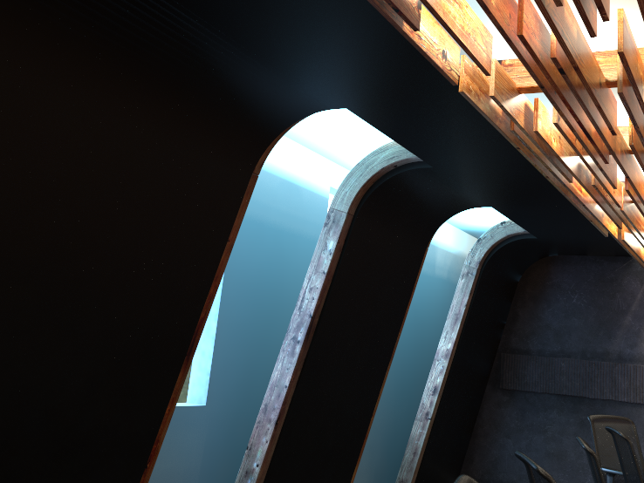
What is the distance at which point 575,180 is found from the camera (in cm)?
591

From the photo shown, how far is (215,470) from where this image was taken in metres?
6.74

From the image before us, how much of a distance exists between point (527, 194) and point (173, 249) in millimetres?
3360

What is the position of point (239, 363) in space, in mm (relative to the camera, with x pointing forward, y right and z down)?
(6978, -716, 1059)

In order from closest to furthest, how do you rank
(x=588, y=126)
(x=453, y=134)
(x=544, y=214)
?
1. (x=588, y=126)
2. (x=453, y=134)
3. (x=544, y=214)

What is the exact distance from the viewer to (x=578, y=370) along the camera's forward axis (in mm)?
9800

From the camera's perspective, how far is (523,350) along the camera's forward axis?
10212 mm

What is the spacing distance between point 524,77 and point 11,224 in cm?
273

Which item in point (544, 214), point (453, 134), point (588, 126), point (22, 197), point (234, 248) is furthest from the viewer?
point (544, 214)

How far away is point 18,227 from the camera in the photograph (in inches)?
144

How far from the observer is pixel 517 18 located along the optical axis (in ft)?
10.5

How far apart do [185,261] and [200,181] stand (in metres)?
0.49

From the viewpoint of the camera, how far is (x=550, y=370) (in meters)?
9.98

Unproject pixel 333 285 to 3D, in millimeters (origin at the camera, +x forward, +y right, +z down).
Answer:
(6240, 98, 347)

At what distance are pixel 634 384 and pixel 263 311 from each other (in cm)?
499

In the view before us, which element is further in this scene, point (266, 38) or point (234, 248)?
point (234, 248)

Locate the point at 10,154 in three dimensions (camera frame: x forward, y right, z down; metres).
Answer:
(3.50, -1.40, -0.39)

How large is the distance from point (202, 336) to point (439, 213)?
2.42 metres

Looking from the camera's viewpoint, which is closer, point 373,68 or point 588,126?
point 373,68

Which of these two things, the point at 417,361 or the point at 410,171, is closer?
the point at 410,171

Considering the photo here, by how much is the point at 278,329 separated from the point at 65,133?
4116 millimetres

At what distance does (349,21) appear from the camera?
3410 mm

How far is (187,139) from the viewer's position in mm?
4372
